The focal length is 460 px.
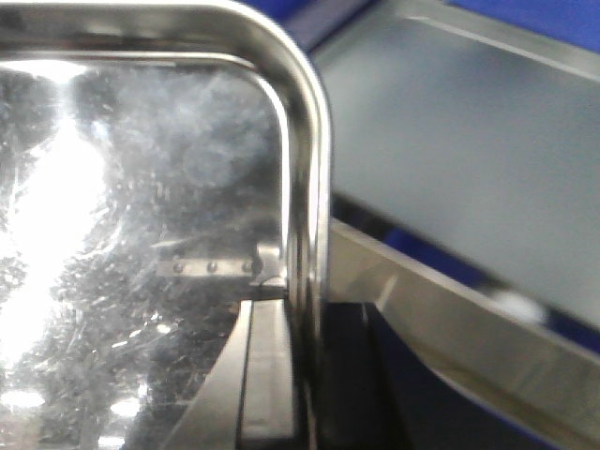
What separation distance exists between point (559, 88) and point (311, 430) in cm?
39.4

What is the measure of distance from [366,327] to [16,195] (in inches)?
4.11

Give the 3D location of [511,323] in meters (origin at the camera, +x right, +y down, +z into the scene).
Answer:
(0.111, 0.060, 0.249)

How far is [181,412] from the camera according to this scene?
0.438 feet

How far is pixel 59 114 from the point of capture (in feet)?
0.410

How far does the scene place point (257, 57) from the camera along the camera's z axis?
125 millimetres

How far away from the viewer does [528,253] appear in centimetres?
29.6

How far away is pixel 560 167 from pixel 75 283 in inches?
12.73

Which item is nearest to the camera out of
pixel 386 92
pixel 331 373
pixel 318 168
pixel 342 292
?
pixel 331 373

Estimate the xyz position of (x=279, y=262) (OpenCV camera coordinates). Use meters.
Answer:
(-0.006, 0.015, 0.133)

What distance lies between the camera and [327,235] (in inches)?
4.56

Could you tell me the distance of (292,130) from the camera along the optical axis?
131 millimetres

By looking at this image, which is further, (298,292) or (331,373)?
(298,292)

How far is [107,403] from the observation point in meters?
0.130

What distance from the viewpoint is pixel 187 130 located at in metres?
0.123

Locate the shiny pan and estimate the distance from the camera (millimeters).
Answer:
(141, 234), 123 millimeters

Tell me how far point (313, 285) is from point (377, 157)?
244 millimetres

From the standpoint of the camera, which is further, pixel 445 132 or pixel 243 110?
pixel 445 132
